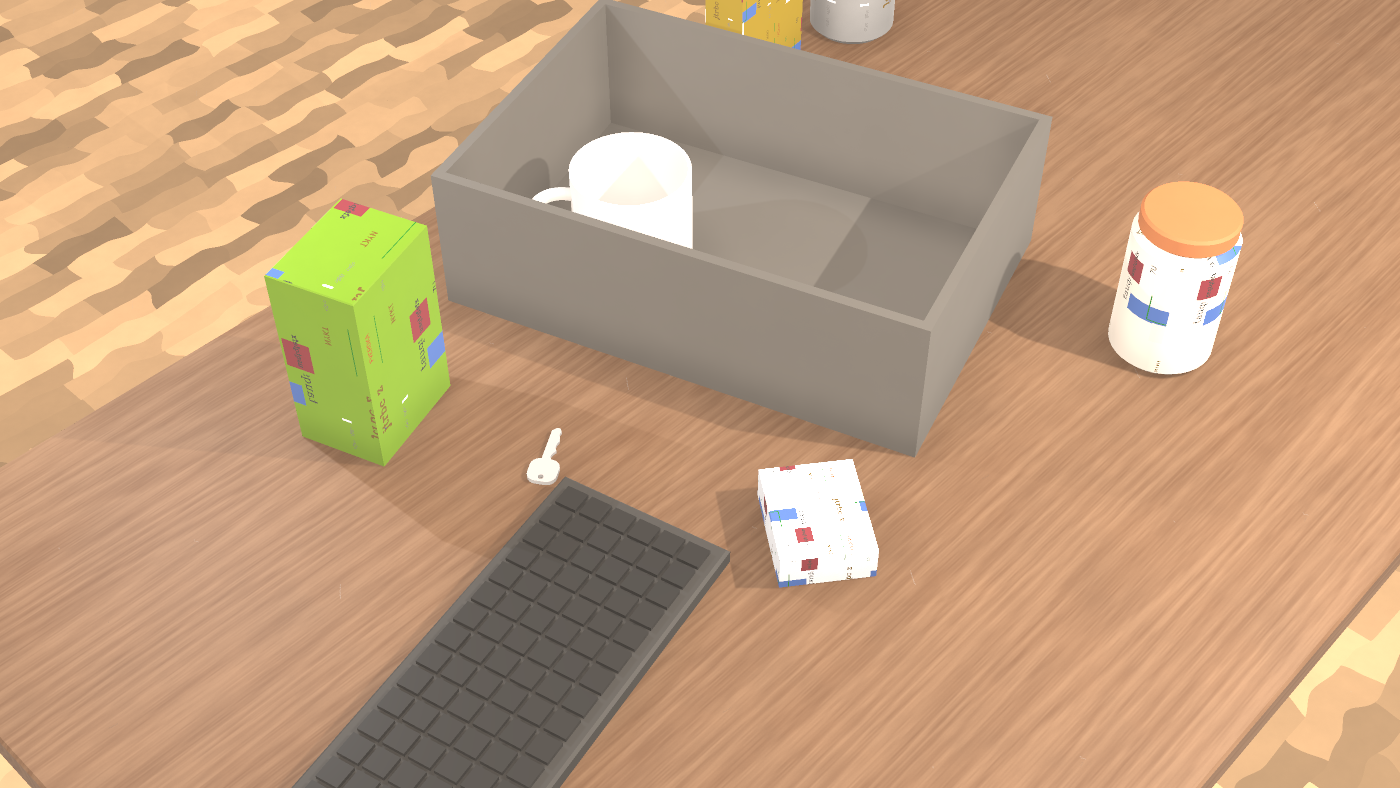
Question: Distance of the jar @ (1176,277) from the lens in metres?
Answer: 1.185 meters

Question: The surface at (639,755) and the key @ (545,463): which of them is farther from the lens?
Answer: The key @ (545,463)

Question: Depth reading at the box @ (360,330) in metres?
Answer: 1.104 meters

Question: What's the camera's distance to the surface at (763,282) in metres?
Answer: 1.152 meters

